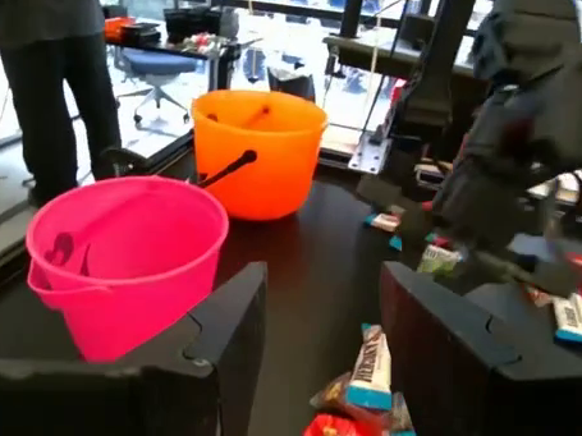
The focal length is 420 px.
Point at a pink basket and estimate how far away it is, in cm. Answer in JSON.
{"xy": [124, 238], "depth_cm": 39.1}
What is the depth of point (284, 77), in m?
3.107
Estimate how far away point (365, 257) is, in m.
0.501
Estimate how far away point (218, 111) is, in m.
0.581
